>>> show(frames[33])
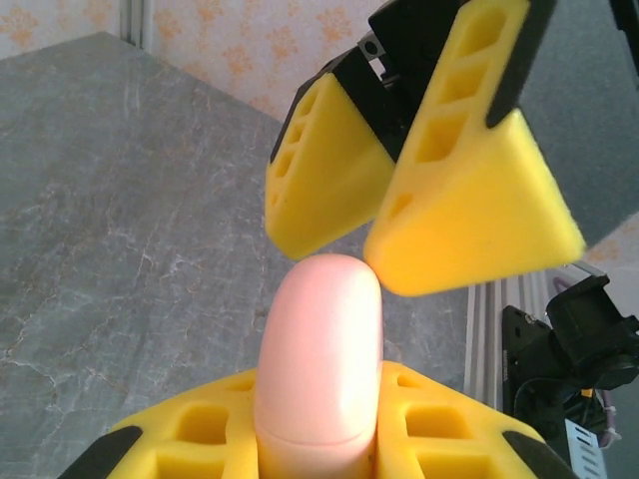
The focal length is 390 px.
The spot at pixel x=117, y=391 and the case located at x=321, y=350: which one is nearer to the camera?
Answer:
case located at x=321, y=350
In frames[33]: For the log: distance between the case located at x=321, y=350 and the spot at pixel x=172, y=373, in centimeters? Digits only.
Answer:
30.9
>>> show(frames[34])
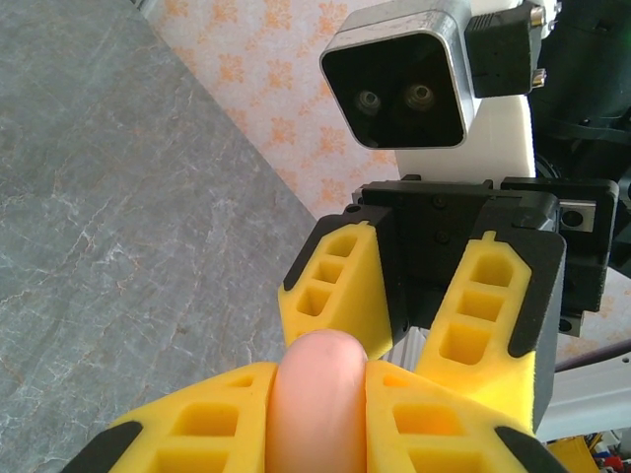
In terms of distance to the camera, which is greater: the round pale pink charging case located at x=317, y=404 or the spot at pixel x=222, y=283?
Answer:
spot at pixel x=222, y=283
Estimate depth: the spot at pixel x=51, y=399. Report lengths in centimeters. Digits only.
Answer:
28.0
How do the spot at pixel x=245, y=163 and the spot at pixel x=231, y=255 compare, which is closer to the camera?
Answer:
spot at pixel x=231, y=255
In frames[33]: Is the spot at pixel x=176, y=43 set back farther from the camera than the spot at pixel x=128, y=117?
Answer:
yes
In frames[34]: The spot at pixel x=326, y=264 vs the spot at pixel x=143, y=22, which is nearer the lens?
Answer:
spot at pixel x=326, y=264
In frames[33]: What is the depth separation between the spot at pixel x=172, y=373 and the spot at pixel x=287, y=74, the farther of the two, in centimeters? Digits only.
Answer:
34.0
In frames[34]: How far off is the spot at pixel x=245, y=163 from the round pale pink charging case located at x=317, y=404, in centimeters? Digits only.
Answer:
58.1
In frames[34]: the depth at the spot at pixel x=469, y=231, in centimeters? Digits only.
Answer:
14.3
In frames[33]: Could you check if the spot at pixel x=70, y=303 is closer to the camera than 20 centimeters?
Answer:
no
